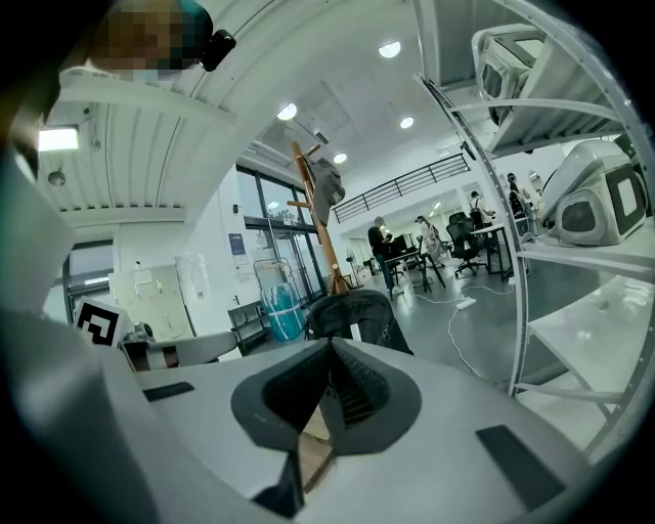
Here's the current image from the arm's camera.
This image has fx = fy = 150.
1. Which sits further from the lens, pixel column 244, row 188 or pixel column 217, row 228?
pixel column 244, row 188
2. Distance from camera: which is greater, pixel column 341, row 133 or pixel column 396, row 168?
pixel column 396, row 168
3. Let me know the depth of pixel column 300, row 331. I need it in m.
approx. 2.53 m
